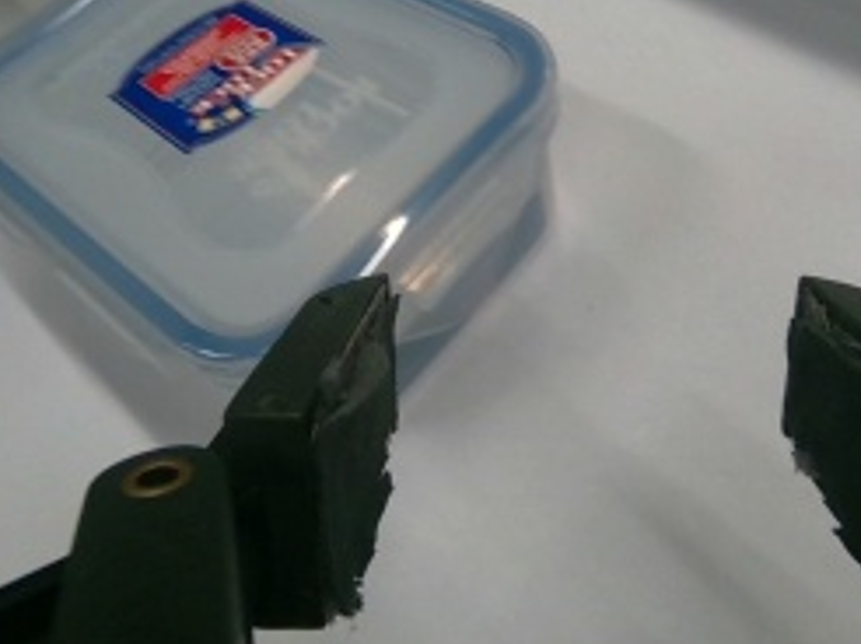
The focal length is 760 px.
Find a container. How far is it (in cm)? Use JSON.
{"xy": [253, 127], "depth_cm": 14.6}
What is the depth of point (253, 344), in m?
0.122
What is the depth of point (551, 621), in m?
0.142
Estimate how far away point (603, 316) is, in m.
0.174
